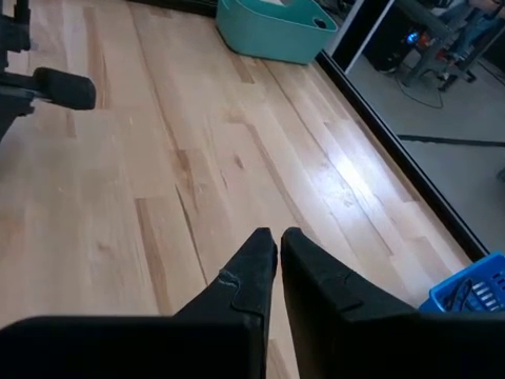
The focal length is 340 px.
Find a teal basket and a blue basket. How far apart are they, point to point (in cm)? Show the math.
Teal basket: pixel (268, 31), depth ≈ 55.1 cm
Blue basket: pixel (502, 291), depth ≈ 37.6 cm
Offset in the image plane ≈ 44.3 cm
Depth offset = 55.1 - 37.6 = 17.5 cm
Distance = √(offset in the image plane² + depth offset²) = √(44.3² + 17.5²) = 47.6 cm
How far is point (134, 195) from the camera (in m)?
0.324
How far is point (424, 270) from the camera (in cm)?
40.1
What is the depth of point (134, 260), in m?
0.282
